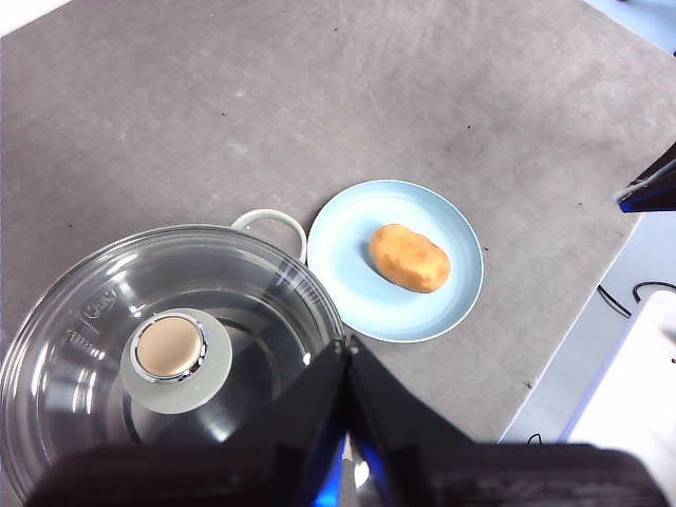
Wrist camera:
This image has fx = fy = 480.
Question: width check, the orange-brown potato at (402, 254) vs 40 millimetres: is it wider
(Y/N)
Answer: Y

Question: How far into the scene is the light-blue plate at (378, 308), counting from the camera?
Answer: around 526 millimetres

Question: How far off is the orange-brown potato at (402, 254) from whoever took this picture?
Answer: around 503 millimetres

